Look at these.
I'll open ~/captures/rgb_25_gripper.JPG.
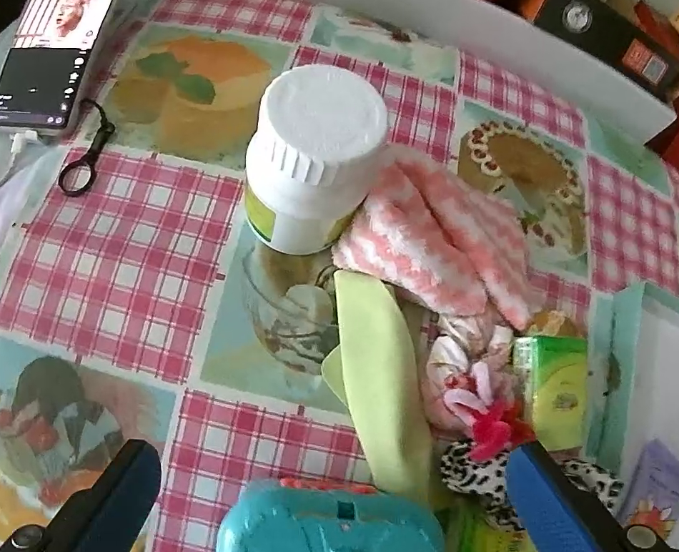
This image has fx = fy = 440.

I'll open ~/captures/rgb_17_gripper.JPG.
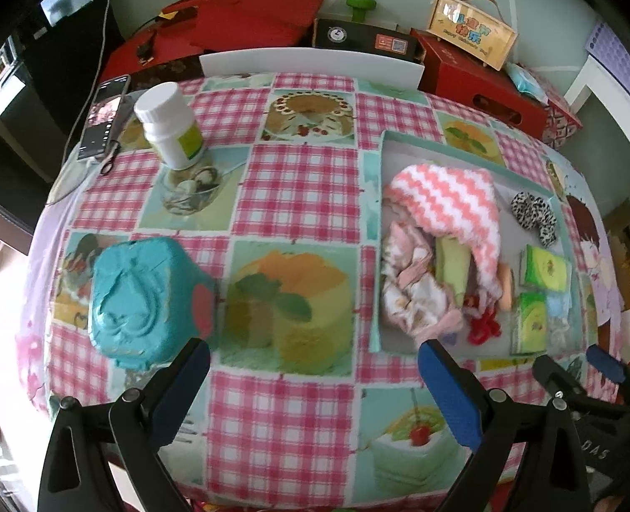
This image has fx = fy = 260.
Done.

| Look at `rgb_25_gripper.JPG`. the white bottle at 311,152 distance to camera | 0.153 m |
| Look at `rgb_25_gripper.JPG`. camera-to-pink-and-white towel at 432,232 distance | 0.216 m |
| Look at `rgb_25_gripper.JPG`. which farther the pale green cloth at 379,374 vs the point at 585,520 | the pale green cloth at 379,374 |
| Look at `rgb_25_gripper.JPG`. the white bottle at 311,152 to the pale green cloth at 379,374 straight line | 0.114 m |
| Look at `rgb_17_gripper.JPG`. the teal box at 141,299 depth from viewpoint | 0.124 m |
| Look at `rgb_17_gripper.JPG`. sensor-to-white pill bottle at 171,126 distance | 0.203 m |
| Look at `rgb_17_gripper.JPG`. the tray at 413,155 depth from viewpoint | 0.275 m |
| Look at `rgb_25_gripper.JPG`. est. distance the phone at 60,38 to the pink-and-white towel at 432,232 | 0.278 m |
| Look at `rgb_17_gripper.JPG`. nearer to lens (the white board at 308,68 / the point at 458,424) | the point at 458,424 |
